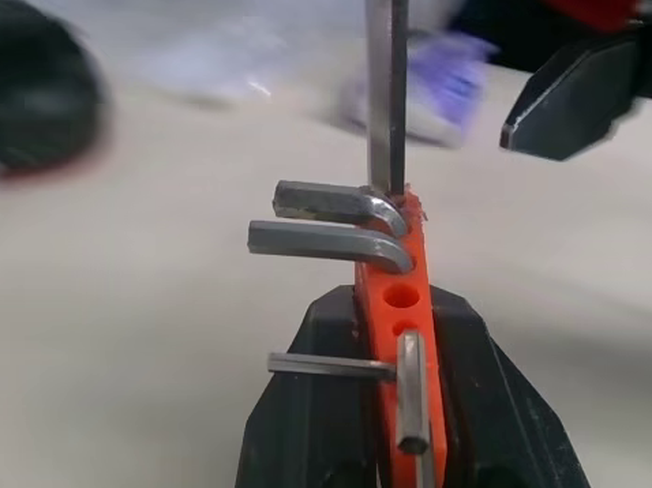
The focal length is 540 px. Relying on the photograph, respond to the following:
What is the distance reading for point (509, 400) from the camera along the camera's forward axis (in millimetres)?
64

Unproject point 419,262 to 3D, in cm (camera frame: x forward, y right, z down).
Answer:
(7.6, 1.3, 0.3)

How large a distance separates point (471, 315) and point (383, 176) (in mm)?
25

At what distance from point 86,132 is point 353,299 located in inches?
12.05

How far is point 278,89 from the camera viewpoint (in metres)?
0.48

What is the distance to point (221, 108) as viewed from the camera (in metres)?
0.43

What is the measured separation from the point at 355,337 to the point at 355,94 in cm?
37.2

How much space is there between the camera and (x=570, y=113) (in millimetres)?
135

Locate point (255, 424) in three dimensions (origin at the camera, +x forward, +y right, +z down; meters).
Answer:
(0.062, -0.008, 0.021)

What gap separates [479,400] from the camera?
0.06 metres

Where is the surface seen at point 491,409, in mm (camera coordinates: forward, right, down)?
(62, 19, 20)

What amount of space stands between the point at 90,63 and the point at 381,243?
34.0 cm

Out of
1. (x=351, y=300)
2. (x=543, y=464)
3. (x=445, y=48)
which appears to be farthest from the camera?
(x=445, y=48)

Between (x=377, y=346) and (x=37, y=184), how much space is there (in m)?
0.32

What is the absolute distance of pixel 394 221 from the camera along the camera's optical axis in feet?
0.26

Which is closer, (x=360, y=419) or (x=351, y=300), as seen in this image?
(x=360, y=419)

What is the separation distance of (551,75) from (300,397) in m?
0.11

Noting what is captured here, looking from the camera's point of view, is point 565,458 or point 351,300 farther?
point 351,300

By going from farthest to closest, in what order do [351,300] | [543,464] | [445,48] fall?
[445,48]
[351,300]
[543,464]

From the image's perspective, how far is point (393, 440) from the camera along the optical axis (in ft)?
0.20

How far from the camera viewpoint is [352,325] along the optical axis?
76 mm

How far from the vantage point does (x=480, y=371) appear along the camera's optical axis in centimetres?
6.7
